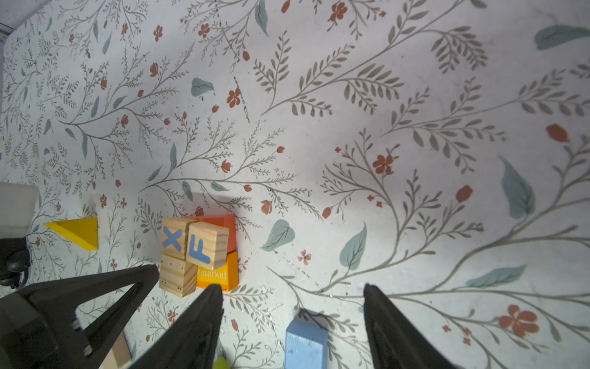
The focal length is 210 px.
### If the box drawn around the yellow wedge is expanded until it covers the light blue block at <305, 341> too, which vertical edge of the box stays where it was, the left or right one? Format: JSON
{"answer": "left"}

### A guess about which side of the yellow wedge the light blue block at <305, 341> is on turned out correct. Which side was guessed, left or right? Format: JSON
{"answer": "right"}

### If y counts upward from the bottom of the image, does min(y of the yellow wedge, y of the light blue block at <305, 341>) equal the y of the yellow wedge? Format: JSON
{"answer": "no"}

